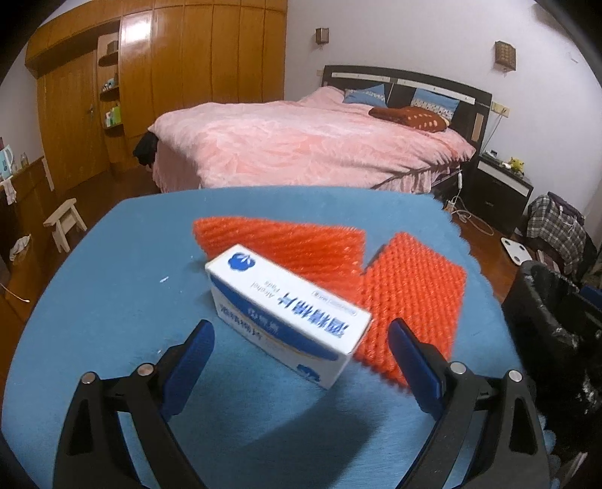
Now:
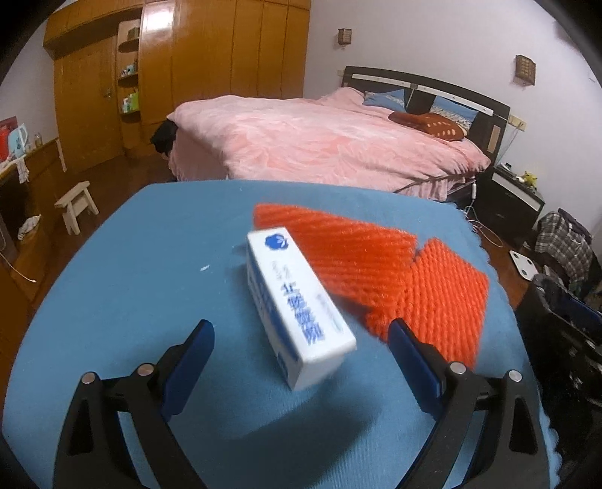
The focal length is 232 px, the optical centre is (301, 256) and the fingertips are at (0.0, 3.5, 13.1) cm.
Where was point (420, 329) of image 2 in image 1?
[379, 333]
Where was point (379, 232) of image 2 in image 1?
[321, 233]
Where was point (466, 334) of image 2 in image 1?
[435, 335]
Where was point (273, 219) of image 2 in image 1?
[210, 234]
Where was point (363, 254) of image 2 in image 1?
[307, 258]
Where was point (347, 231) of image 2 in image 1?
[286, 236]
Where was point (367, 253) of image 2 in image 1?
[311, 256]
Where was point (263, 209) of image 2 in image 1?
[202, 224]
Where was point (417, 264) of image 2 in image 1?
[379, 262]
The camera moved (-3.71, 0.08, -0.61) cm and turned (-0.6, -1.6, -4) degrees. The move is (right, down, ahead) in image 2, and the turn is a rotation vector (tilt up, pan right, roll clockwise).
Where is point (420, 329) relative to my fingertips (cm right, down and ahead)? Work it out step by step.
In image 1: (379, 333)
Lens distortion: too large to triangulate
Estimated depth ≈ 15.5 cm
Right of the camera ≈ 9.2 cm
Down from the camera ≈ 5.6 cm
From the fingertips = (right, down, depth) − fingertips = (9.2, 5.6, 15.5) − (0.0, 3.5, 13.1) = (9.2, 2.1, 2.4) cm
Between the fingers? no
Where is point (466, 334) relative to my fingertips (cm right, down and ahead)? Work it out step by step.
In image 1: (435, 335)
Lens distortion: too large to triangulate
Estimated depth ≈ 14.8 cm
Right of the camera ≈ 13.8 cm
Down from the camera ≈ 6.5 cm
From the fingertips = (right, down, depth) − fingertips = (13.8, 6.5, 14.8) − (0.0, 3.5, 13.1) = (13.8, 3.0, 1.7) cm
Between the fingers? no
